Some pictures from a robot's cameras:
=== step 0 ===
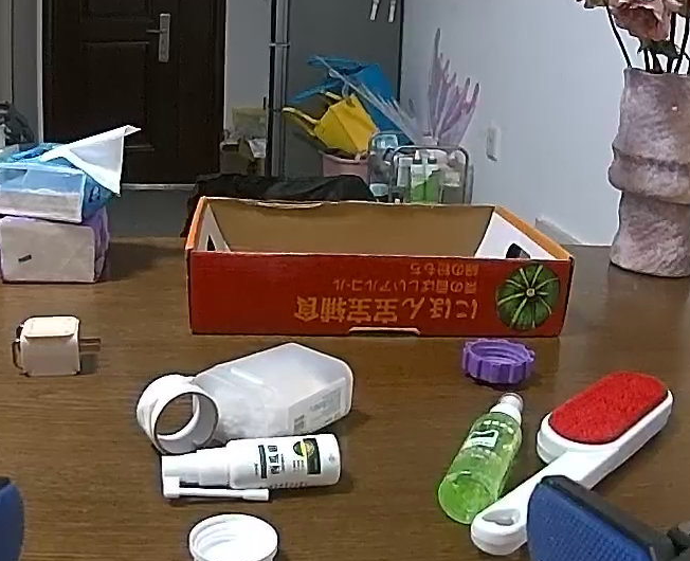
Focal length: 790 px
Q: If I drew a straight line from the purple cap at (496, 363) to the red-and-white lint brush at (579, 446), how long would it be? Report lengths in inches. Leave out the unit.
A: 5.2
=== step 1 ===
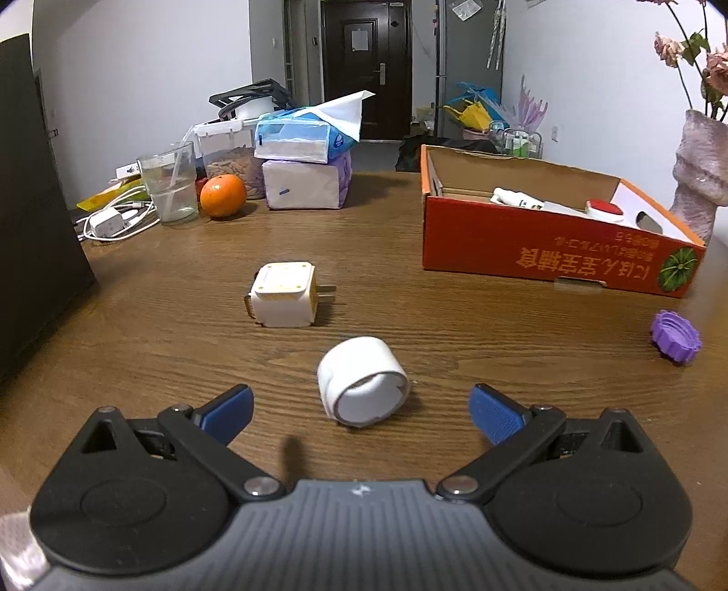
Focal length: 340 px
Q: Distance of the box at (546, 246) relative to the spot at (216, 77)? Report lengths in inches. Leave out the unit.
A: 110.4
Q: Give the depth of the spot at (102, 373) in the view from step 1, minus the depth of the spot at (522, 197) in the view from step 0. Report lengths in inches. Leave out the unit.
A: -72.8
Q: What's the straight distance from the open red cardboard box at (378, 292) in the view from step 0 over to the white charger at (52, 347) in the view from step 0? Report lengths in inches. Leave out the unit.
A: 10.4
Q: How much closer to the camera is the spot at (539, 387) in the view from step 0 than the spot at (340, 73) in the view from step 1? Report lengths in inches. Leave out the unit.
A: 124.6
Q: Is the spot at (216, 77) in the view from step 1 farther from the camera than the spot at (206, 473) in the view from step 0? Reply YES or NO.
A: YES
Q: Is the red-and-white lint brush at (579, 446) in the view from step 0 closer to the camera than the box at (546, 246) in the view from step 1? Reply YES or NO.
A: NO
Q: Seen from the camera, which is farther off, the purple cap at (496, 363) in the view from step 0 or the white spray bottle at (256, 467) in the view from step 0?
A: purple cap
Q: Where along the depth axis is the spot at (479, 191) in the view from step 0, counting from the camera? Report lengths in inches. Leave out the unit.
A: 93.7
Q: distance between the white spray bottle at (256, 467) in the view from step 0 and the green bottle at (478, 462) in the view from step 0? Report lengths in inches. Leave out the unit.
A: 4.7
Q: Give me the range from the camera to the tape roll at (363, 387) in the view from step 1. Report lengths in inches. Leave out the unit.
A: 6.5
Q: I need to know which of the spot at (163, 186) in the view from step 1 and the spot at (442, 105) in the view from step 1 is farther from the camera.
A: spot at (442, 105) in the view from step 1
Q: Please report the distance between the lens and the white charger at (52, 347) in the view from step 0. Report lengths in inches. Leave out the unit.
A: 21.4
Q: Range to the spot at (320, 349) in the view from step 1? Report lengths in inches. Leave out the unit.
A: 9.0
